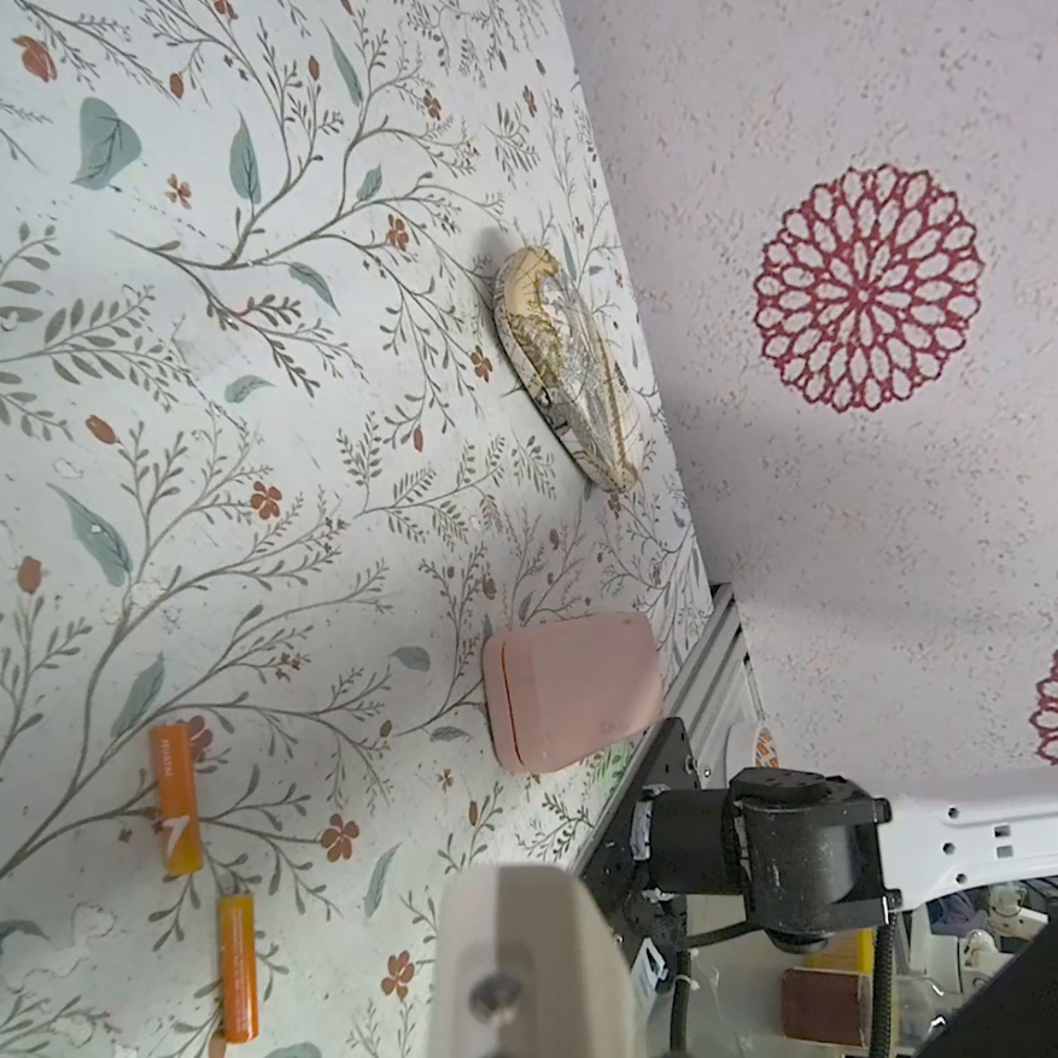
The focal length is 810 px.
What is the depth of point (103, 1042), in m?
0.230
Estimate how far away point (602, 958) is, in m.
0.081
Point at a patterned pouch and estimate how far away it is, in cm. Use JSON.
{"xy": [549, 331], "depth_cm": 44.7}
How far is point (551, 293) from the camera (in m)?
0.448
